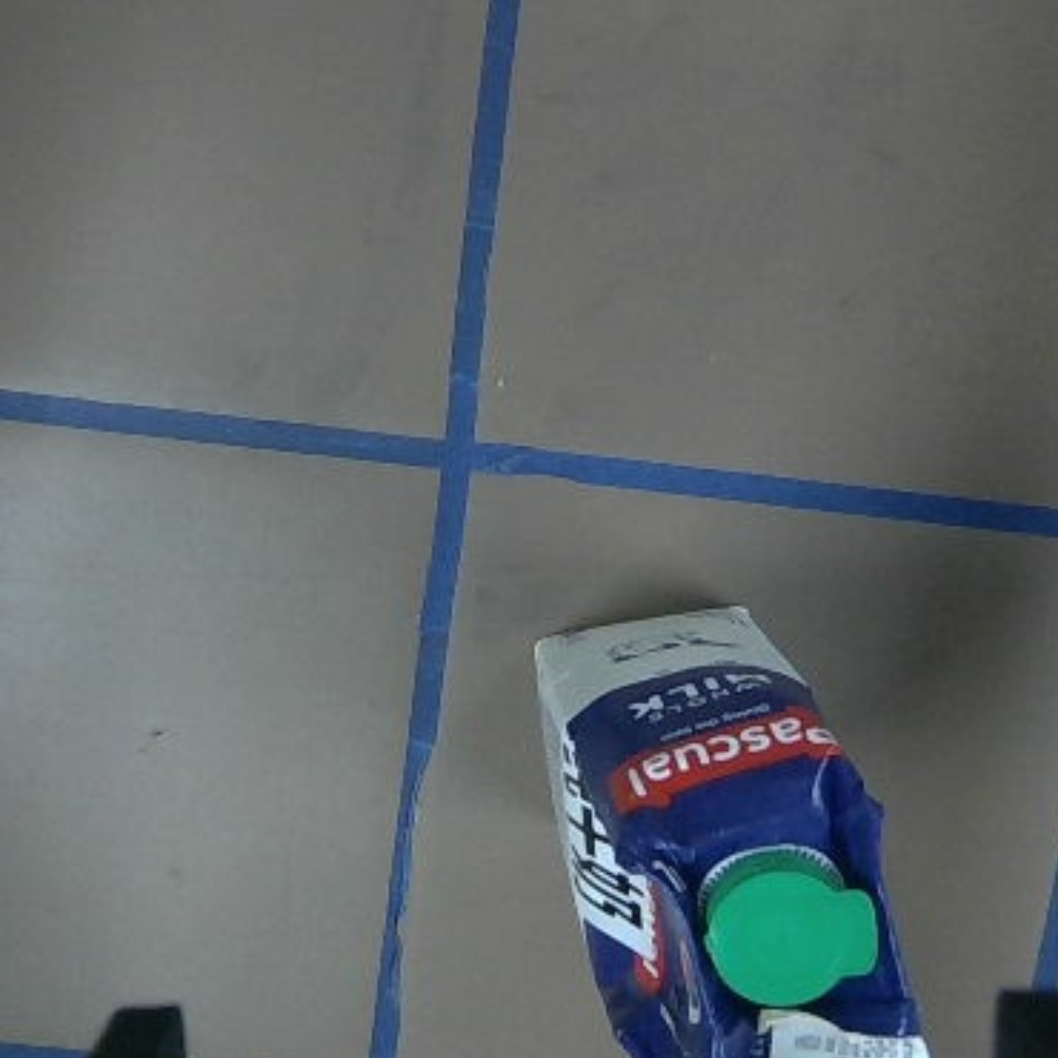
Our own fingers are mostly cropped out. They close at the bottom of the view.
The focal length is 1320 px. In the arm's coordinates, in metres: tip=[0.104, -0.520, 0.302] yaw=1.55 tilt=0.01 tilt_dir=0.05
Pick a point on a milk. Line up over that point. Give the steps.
Milk: at (736, 887)
Where the gripper would land: (520, 620)
Offset right in the image ≈ 0.040 m
Offset up in the image ≈ -0.026 m
Image right, in the arm's axes = (cos(yaw), sin(yaw)) = (cos(1.55), sin(1.55)) = (0.021, 1.000)
Image up, in the arm's axes = (-sin(yaw), cos(yaw)) = (-1.000, 0.021)
Move = offset right × image right + offset up × image up = 0.040 × (0.021, 1.000) + (-0.026) × (-1.000, 0.021) = (0.027, 0.039) m
New position = tip + move = (0.104, -0.520) + (0.027, 0.039) = (0.131, -0.481) m
Distance to move = √(0.027² + 0.039²) = 0.047 m
Lined up before moving (within 0.02 m)? 0.047 ≥ 0.02, so no
